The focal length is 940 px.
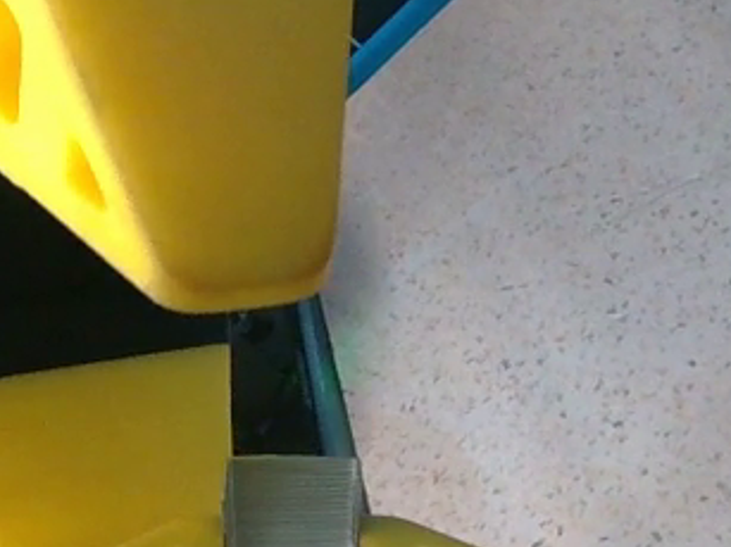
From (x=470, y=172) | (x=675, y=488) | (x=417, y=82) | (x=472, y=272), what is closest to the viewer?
(x=675, y=488)

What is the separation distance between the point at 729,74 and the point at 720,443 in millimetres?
177

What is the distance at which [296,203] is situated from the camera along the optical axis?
2.96 inches

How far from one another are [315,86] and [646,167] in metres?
0.37

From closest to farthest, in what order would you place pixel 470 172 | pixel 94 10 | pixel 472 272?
pixel 94 10 → pixel 472 272 → pixel 470 172

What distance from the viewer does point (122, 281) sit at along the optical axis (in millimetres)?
161

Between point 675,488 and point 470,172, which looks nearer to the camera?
point 675,488

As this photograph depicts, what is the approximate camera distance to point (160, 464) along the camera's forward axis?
129 mm

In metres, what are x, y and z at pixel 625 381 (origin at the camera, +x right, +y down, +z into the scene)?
(0.099, 0.041, 0.371)

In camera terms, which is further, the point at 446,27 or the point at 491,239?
the point at 446,27

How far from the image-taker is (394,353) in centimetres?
47.9

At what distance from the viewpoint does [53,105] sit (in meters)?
0.07

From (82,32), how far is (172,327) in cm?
9.3

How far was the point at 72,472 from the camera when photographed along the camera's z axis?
4.91 inches

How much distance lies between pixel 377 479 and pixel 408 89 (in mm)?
289

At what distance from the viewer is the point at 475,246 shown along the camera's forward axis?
48.2 cm

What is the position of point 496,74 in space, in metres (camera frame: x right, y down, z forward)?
(0.077, -0.119, 0.558)

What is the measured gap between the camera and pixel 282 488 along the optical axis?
0.280 ft

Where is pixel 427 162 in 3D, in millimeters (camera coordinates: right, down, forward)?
(36, -66, 557)

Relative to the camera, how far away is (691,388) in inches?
13.77

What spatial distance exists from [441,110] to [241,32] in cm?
51.5

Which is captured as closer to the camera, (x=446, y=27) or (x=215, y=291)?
(x=215, y=291)
